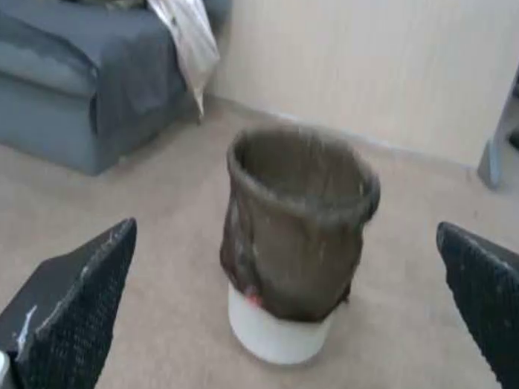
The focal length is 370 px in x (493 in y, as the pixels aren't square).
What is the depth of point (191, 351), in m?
0.60
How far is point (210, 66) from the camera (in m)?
1.23
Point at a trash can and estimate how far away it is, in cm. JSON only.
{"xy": [273, 223], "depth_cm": 49.6}
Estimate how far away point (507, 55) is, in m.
1.27
